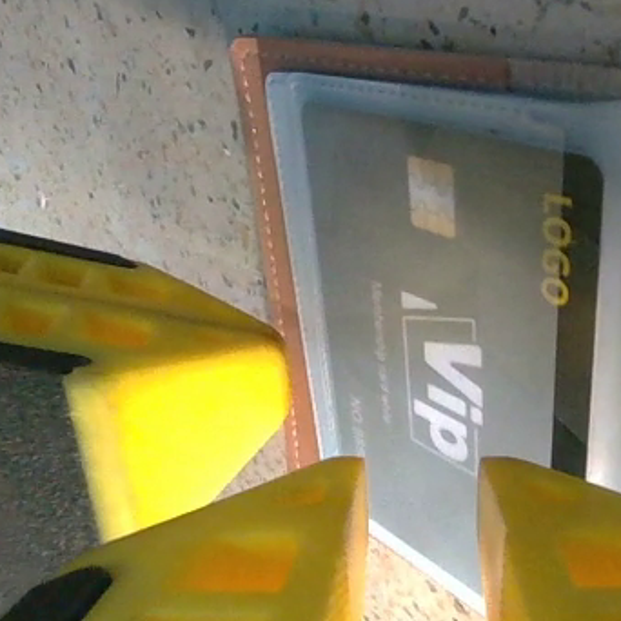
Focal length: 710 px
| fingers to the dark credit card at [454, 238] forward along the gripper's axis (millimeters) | 33 |
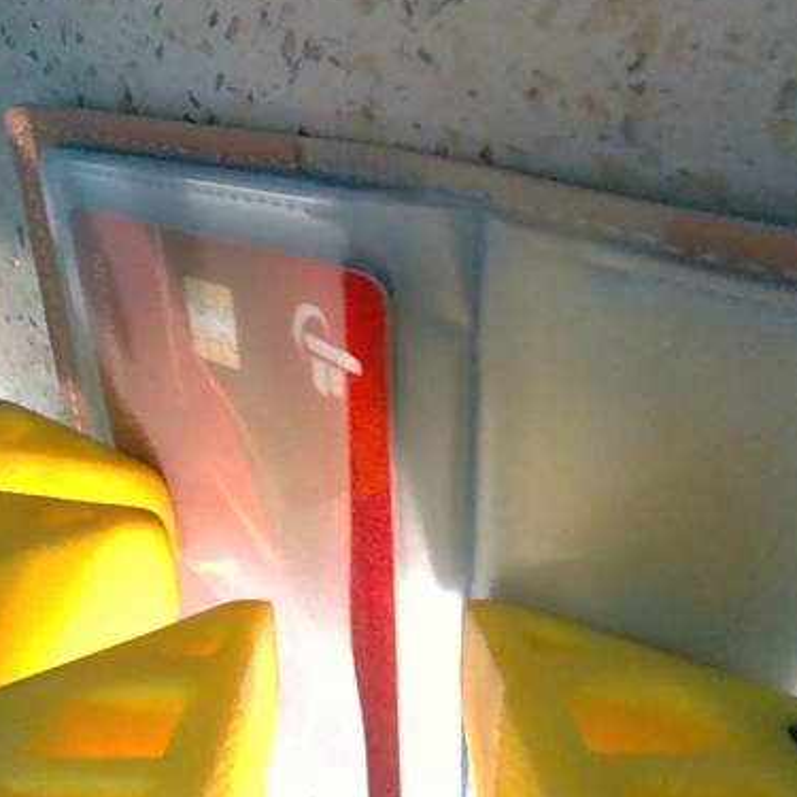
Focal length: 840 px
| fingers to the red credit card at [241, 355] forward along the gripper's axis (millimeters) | 23 |
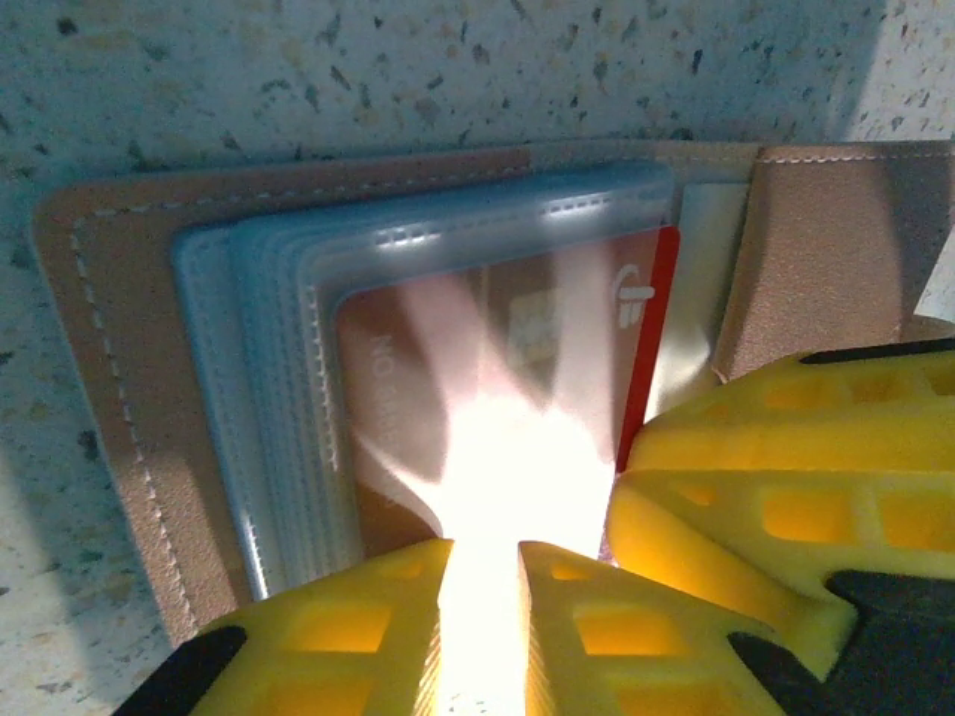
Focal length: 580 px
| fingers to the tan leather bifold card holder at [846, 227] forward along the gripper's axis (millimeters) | 65 |
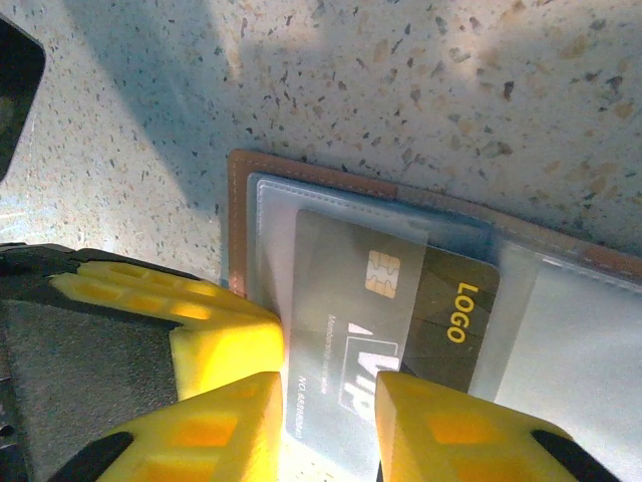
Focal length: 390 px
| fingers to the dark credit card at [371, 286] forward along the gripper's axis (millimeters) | 15 |
